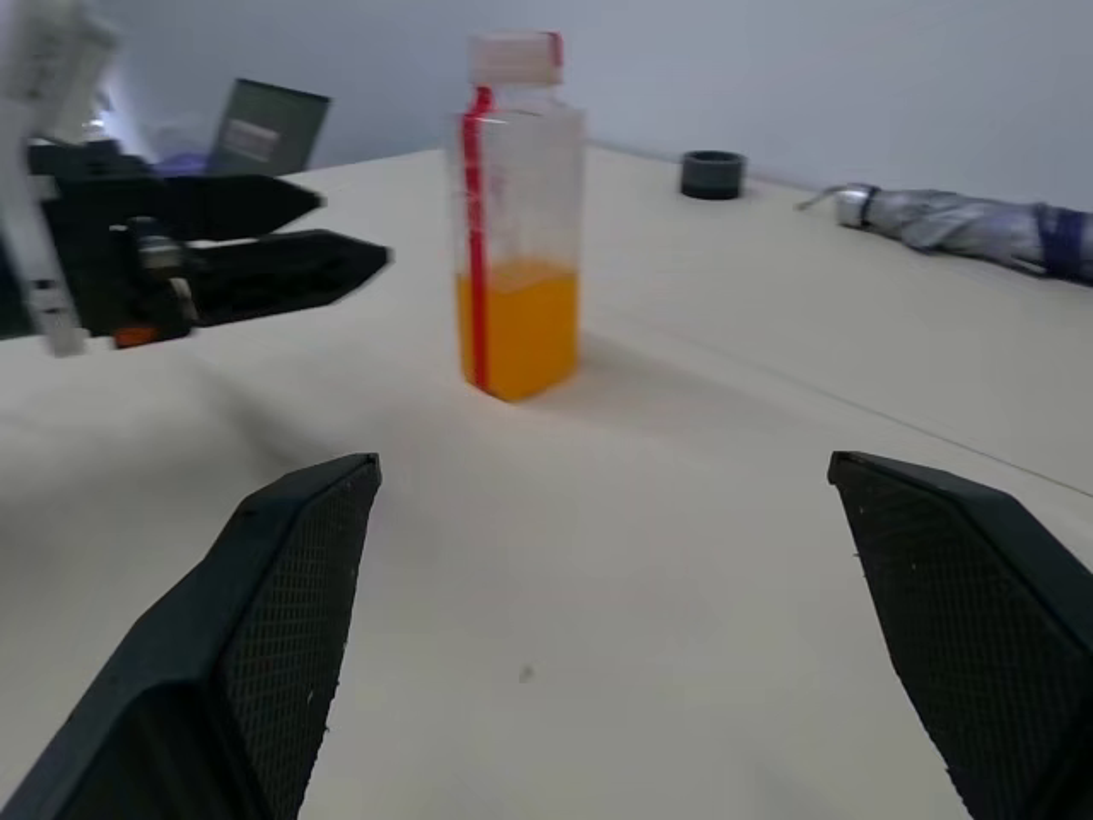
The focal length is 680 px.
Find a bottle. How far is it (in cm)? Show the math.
Location: (516, 224)
Endpoints: (520, 35), (520, 400)
Span in the image = 400 - 35 = 365 px
Real span ≈ 16.7 cm
Distance from the camera = focal length × real span / span in the image = 680 × 16.7 / 365 = 31.1 cm
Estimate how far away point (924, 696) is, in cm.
8.0
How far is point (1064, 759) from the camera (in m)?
0.060
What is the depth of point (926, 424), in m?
0.327
